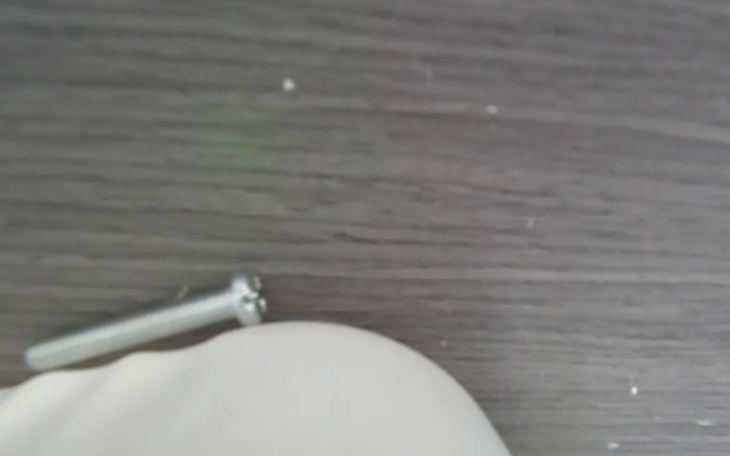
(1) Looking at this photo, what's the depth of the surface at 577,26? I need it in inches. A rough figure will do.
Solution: 3
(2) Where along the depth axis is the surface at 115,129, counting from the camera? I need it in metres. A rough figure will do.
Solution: 0.07
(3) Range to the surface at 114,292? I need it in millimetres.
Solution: 77
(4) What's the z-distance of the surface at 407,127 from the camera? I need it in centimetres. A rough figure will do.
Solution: 7
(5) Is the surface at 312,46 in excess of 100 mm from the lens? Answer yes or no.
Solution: no
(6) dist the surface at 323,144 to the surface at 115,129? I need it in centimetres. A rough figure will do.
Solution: 3
